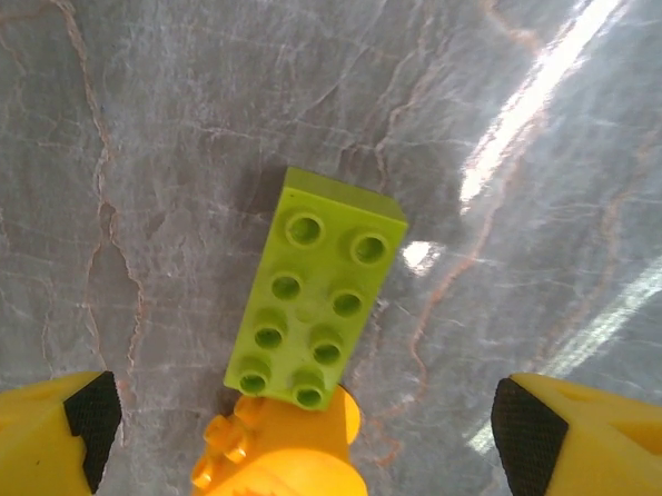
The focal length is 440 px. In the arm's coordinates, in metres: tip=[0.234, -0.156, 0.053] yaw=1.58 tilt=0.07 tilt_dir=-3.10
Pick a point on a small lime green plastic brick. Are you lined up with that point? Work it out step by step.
Small lime green plastic brick: at (336, 234)
Spot straight below the gripper: (306, 325)
Error right in the picture ≈ 0.007 m
Error up in the picture ≈ 0.026 m
Picture right, in the arm's axes = (cos(yaw), sin(yaw)) = (cos(1.58), sin(1.58)) = (-0.009, 1.000)
Picture up, in the arm's axes = (-sin(yaw), cos(yaw)) = (-1.000, -0.009)
Move = error right · picture right + error up · picture up = 0.007 · (-0.009, 1.000) + 0.026 · (-1.000, -0.009) = (-0.026, 0.007) m
New position = tip + move = (0.234, -0.156) + (-0.026, 0.007) = (0.208, -0.149) m
Length of the move = √((-0.026)² + 0.007²) = 0.027 m
Lined up (within 0.02 m)? 0.027 ≥ 0.02, so no
